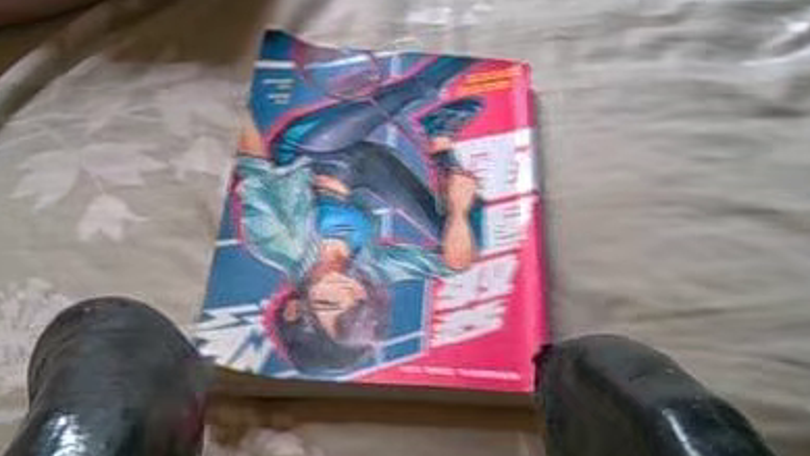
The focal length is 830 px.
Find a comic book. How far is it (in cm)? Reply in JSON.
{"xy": [377, 263], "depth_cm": 38.8}
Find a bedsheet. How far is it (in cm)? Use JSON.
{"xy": [767, 21], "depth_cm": 49.3}
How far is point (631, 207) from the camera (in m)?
0.411
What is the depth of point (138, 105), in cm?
45.4
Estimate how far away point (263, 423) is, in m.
0.347
